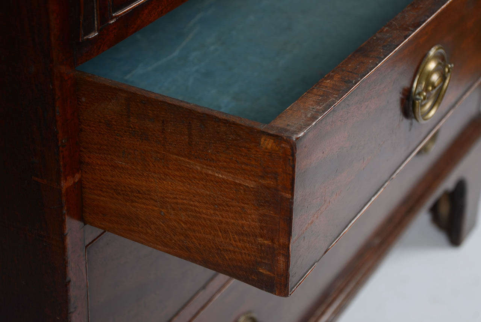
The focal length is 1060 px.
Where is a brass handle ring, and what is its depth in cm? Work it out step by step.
Pixel: (431, 84)
Edges: (419, 121), (441, 45)
Apparent size = √((441 − 419)² + (121 − 45)²) = 79 px
Actual size ≈ 6.3 cm
Distance = focal length × actual size / apparent size = 1060 × 6.3 / 79 = 84.5 cm
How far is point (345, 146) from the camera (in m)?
0.733
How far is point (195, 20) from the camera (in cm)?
85.8
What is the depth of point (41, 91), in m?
0.715
